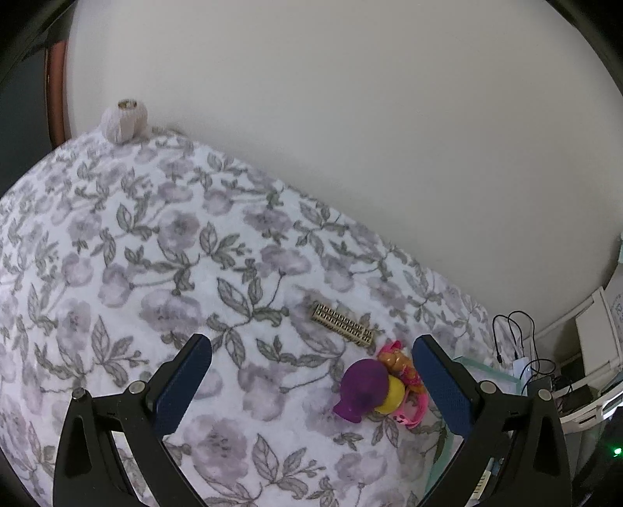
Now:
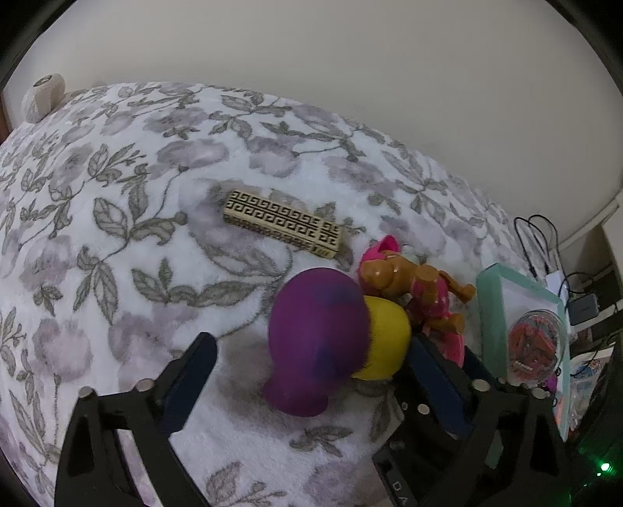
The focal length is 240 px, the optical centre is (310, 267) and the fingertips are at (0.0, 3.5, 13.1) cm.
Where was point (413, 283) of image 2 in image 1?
[404, 367]
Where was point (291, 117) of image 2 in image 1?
[349, 238]
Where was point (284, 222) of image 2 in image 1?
[345, 327]
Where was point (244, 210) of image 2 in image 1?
[326, 317]
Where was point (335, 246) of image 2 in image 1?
[369, 343]
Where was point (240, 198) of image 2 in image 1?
[323, 309]
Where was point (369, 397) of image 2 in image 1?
[373, 422]
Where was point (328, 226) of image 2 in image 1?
[367, 332]
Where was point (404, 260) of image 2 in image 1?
[402, 355]
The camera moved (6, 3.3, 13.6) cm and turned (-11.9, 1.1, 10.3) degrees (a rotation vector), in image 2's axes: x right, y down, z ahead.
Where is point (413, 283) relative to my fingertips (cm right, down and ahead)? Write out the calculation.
In image 1: (404, 367)
Lens distortion: too large to triangulate
Depth ~ 12.4 cm
Right of the camera ~ 5.7 cm
Down from the camera ~ 0.9 cm
From the fingertips = (right, down, depth) - fingertips = (5.7, 0.9, 12.4) - (0.0, 3.5, 13.1) = (5.7, -2.6, -0.7) cm
Between the fingers? no
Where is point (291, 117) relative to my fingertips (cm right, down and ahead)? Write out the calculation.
In image 1: (349, 238)
Lens distortion: too large to triangulate
Depth ~ 23.3 cm
Right of the camera ~ -2.1 cm
Down from the camera ~ -16.9 cm
From the fingertips = (right, down, depth) - fingertips = (-2.1, -16.9, 23.3) - (0.0, 3.5, 13.1) = (-2.1, -20.4, 10.2) cm
Between the fingers? no
